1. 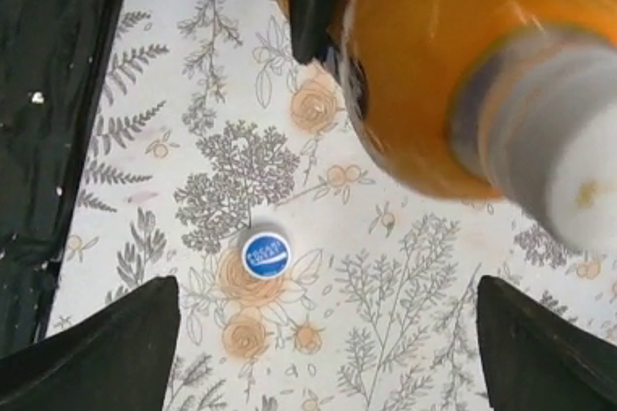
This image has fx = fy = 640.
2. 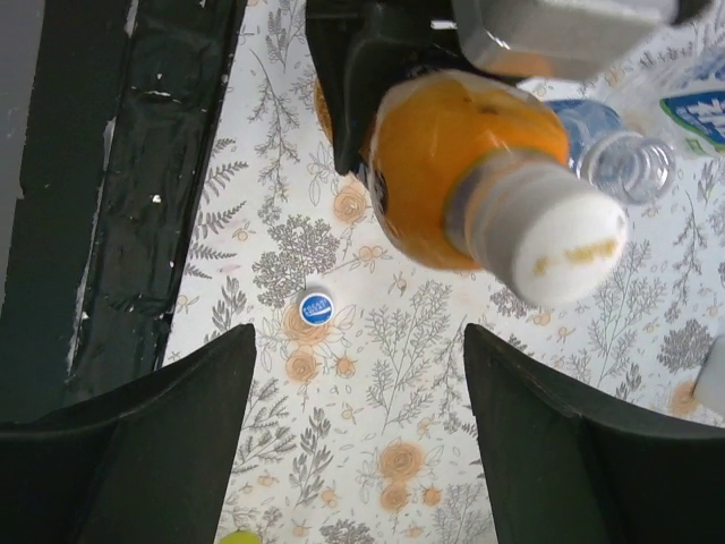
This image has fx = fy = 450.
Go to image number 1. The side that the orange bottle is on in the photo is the right.
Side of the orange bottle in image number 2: right.
